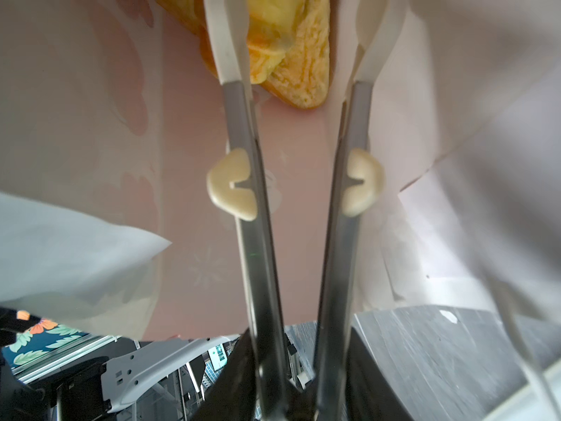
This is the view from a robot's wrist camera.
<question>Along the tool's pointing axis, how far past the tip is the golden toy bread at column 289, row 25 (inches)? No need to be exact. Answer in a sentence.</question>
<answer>Along the gripper's pointing direction, the golden toy bread at column 289, row 25 lies ahead of the fingertips by 4 in.</answer>
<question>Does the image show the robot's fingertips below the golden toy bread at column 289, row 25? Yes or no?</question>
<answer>Yes.</answer>
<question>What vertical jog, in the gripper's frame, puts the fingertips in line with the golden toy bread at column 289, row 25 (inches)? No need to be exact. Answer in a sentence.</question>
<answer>The up/down move of the end effector in its own frame that lines it up with the golden toy bread at column 289, row 25 is 4 in up.</answer>
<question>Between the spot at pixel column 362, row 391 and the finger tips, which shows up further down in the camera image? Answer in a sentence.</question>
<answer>The spot at pixel column 362, row 391 is further down in the camera image.</answer>
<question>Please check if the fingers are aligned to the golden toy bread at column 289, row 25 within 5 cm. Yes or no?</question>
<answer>No.</answer>
